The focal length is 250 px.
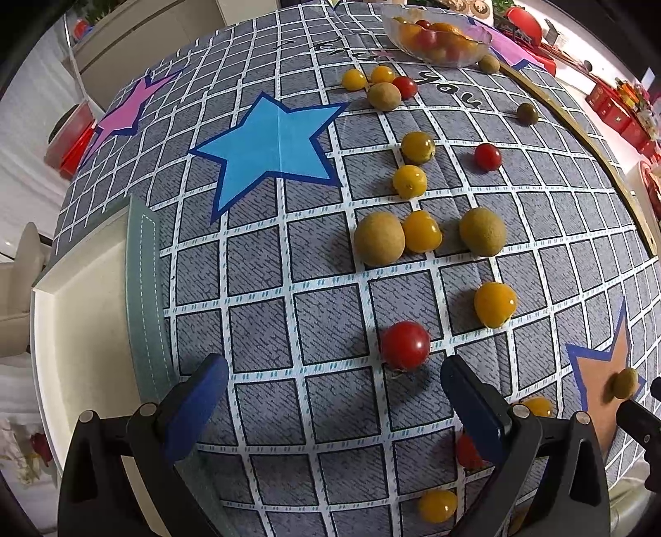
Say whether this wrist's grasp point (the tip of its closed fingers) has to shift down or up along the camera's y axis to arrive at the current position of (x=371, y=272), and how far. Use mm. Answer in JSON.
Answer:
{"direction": "up", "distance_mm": 39}

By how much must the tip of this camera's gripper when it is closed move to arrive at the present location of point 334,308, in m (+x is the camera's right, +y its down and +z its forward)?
(0.001, -0.021, 0.000)

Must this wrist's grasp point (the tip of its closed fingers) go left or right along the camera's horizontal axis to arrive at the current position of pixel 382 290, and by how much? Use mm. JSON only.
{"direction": "right", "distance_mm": 26}

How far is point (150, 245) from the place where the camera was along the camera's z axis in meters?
0.137

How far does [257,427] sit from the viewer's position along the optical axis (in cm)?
11.8

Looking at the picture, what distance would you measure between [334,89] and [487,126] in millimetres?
135

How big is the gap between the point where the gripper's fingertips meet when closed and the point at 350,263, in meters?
0.046

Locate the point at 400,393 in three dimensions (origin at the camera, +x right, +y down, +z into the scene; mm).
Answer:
(34, 57, 116)

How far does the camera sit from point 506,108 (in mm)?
159

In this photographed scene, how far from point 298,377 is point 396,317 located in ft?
0.193

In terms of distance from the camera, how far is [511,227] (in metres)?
0.132

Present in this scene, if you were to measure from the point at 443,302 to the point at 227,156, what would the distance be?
179 millimetres

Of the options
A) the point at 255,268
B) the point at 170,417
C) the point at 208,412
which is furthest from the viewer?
the point at 255,268

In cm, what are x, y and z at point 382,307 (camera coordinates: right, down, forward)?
(2.5, 1.3, 12.8)

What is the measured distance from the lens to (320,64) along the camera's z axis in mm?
187

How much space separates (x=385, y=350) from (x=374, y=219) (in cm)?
6.1

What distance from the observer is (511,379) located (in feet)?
0.362

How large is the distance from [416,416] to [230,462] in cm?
10.9

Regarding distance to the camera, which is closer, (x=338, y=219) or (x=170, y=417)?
(x=170, y=417)

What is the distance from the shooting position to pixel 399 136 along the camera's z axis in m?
0.155

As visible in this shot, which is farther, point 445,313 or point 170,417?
point 445,313

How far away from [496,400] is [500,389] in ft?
0.194

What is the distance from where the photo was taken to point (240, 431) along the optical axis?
0.385ft

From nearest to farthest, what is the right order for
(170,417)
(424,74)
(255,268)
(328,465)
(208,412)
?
(170,417) → (208,412) → (328,465) → (255,268) → (424,74)

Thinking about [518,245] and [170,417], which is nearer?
[170,417]

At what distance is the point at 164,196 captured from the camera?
6.41 inches

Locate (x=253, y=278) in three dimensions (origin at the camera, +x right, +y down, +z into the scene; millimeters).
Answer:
(-45, -2, 139)
